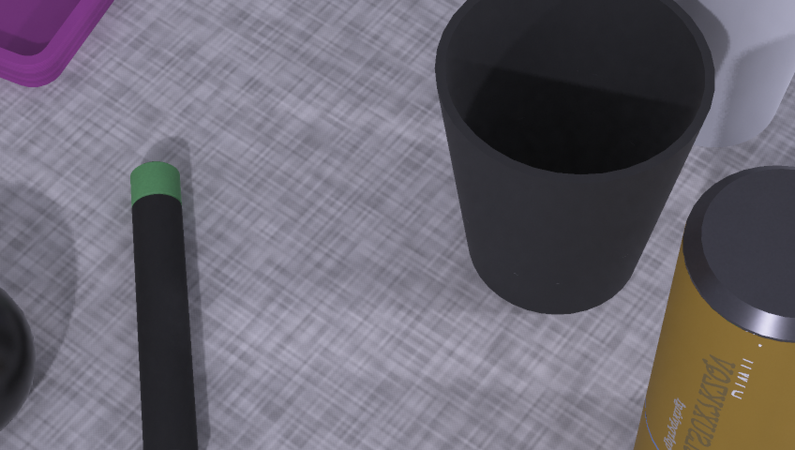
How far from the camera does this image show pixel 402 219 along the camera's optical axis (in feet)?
2.004

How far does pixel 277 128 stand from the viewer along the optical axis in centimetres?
63.3

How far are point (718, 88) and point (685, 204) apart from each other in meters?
0.044

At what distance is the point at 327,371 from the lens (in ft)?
1.894

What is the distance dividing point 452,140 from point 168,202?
0.377 ft

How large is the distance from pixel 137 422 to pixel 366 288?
88 mm

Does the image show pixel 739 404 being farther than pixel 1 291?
No

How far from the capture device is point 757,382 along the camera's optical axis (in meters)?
0.452

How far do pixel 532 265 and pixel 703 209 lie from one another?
11.5 centimetres

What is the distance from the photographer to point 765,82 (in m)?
0.594

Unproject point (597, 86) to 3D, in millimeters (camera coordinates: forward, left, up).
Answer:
(583, -66, 45)

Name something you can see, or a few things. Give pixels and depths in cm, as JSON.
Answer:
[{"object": "cup", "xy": [573, 121], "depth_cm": 59.8}]

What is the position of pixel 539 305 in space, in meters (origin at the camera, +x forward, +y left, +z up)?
(0.584, -0.047, -0.026)

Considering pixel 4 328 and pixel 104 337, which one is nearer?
pixel 4 328

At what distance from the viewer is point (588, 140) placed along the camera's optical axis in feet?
1.974

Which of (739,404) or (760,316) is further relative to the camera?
(739,404)

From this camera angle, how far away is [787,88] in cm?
64.2

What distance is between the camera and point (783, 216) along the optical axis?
0.449m
